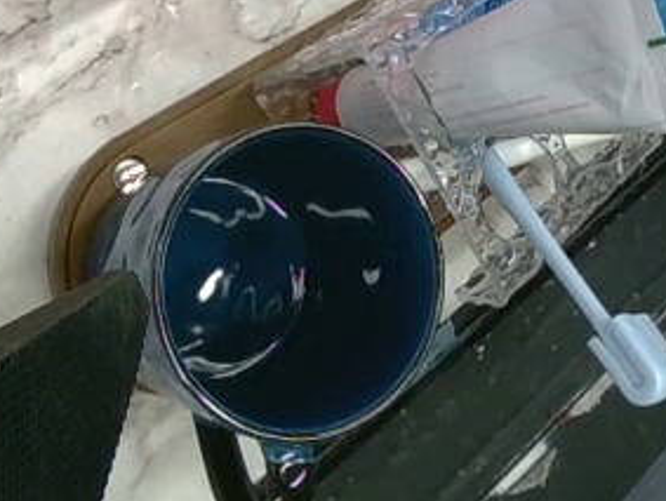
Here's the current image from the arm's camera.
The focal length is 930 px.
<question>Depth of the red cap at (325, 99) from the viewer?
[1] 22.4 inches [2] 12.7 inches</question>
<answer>[2]</answer>
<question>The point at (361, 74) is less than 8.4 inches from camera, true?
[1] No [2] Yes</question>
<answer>[1]</answer>
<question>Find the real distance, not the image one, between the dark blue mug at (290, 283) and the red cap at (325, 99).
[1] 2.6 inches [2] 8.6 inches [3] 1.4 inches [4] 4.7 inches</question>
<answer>[1]</answer>
